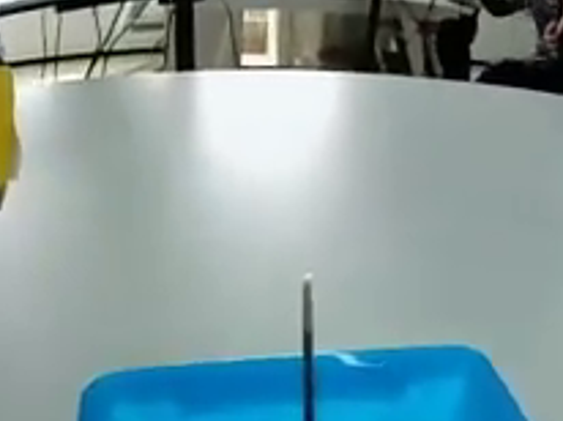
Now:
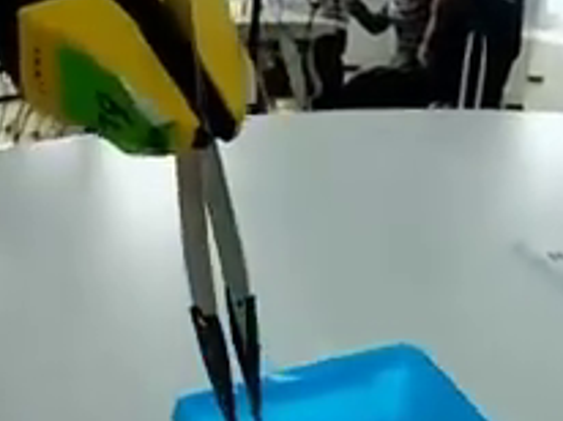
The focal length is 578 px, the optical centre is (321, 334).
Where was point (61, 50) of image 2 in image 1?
moved
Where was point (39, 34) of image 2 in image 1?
moved
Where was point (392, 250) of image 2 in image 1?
[482, 229]
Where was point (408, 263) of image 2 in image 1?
[500, 248]
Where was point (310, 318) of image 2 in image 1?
[357, 296]
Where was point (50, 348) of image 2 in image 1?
[27, 290]
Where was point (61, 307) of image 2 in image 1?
[59, 245]
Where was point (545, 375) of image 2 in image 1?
out of view
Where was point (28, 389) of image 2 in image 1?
out of view
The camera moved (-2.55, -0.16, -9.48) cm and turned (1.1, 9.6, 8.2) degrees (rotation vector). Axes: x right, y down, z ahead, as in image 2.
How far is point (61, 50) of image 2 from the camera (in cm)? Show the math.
In image 1: it moved, so can't triangulate
Depth by eye ≈ 9.9 cm
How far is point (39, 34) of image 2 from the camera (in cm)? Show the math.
In image 1: it moved, so can't triangulate
Depth by eye ≈ 9.8 cm
